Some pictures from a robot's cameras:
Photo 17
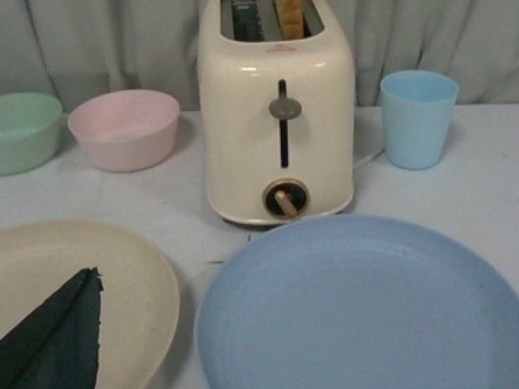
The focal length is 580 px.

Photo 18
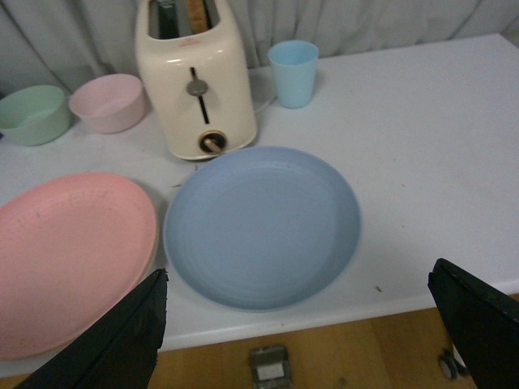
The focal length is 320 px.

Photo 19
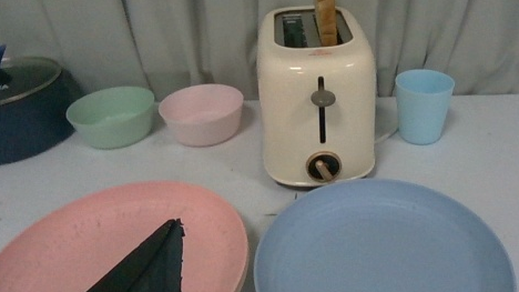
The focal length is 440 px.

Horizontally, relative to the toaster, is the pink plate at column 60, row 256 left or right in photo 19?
left

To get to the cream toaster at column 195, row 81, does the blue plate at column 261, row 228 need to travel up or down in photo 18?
up

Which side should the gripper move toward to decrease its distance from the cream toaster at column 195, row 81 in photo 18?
left

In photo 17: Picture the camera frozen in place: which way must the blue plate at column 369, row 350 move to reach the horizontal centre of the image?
left

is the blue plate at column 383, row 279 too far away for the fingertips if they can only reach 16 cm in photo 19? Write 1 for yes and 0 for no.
1

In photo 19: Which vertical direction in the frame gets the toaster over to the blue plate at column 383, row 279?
down

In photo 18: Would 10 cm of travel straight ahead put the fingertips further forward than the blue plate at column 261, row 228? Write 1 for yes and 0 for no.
0

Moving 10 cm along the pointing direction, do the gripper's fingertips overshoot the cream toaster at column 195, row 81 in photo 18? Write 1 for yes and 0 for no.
0

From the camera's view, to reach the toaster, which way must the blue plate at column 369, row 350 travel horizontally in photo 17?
left

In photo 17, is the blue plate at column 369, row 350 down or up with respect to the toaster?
down

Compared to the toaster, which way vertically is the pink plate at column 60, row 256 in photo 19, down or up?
down

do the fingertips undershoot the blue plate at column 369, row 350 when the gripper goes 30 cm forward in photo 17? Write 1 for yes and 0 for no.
0

